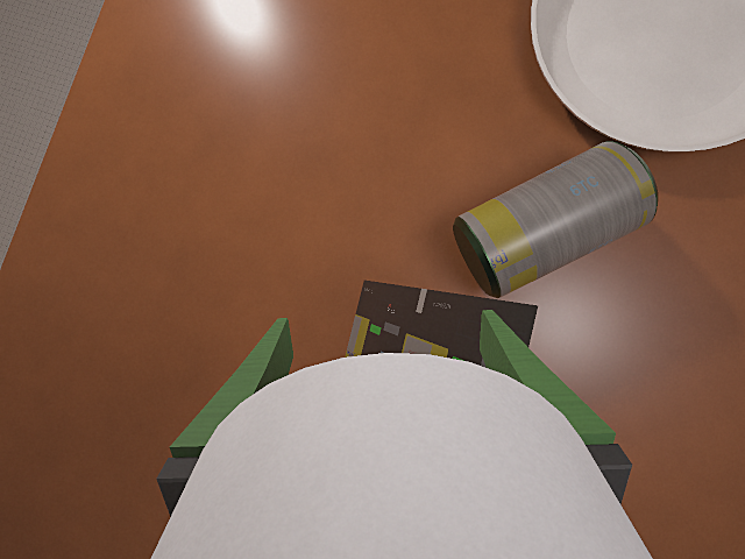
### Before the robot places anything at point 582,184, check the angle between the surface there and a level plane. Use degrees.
18

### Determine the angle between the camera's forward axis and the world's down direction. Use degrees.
7

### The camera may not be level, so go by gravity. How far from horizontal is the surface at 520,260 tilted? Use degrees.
29

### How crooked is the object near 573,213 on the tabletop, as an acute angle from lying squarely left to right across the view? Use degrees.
27

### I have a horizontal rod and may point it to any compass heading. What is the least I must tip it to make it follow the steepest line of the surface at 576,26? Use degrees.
0

